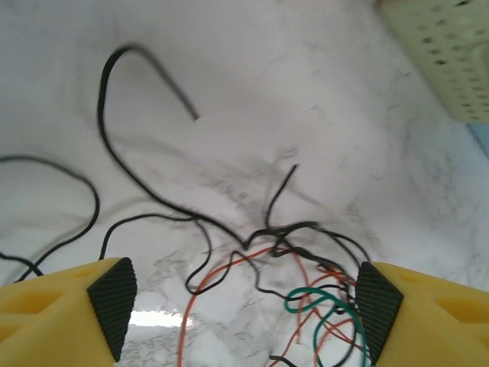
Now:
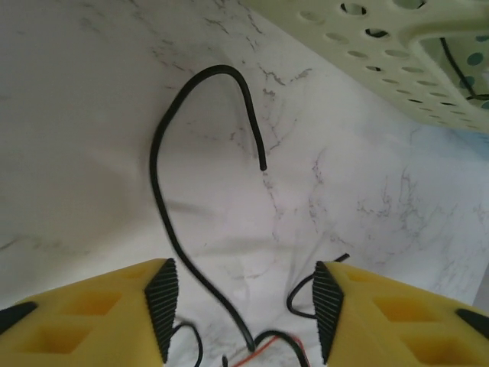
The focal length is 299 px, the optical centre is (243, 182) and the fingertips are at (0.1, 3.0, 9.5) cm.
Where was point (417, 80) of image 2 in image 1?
[469, 81]
